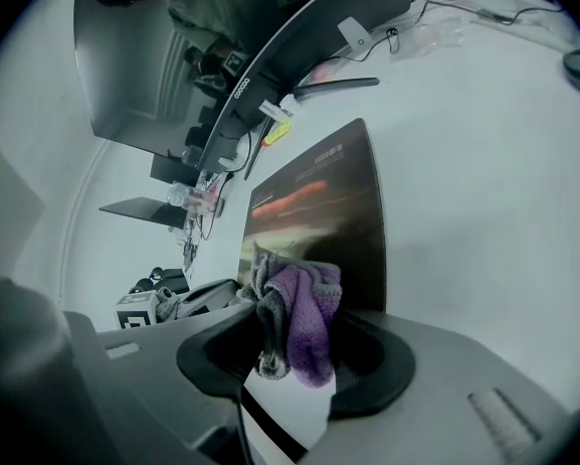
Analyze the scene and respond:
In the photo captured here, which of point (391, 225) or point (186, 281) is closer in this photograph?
point (391, 225)

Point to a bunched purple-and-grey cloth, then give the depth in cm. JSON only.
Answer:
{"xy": [302, 318], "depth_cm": 8.2}

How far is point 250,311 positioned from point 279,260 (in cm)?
3.9

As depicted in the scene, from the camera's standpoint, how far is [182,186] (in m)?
0.408

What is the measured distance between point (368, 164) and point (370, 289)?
0.324ft

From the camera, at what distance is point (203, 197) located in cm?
45.2

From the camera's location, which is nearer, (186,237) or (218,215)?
(218,215)

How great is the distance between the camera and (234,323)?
0.073m

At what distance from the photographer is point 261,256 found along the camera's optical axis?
105 mm

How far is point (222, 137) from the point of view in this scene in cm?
32.7

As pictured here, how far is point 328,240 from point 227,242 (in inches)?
11.94

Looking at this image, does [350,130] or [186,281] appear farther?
[186,281]

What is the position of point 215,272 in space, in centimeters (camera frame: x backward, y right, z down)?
(-40.4, -21.0, 11.3)

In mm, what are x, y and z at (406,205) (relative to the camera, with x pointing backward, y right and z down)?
(-85, 77, -17)

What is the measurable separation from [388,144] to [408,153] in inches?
0.82

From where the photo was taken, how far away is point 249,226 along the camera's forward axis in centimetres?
26.7

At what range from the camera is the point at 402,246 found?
0.273 ft

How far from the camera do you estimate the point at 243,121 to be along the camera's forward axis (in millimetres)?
283
